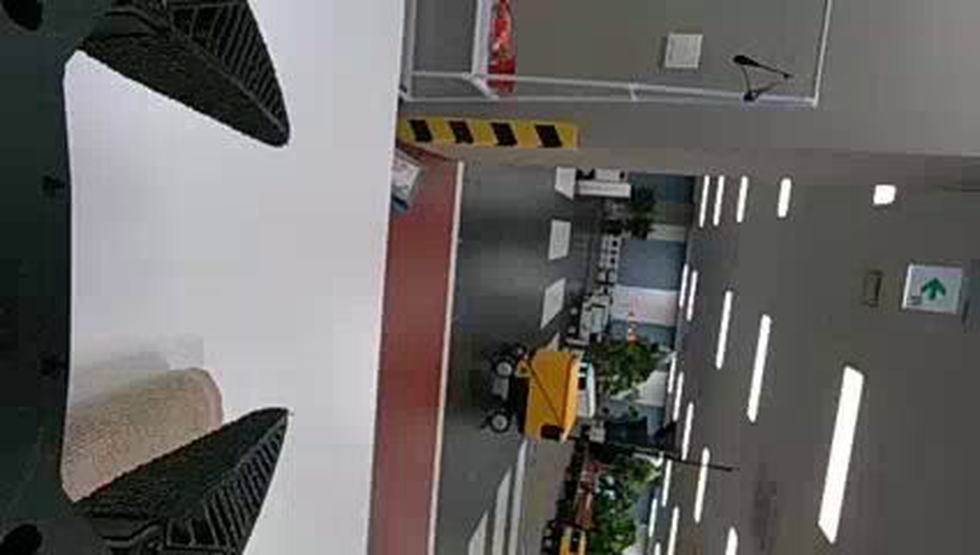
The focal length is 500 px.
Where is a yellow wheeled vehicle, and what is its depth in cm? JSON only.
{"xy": [535, 403], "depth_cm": 432.8}
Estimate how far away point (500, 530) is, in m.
5.472
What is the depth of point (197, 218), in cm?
30.5
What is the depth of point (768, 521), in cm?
496.9
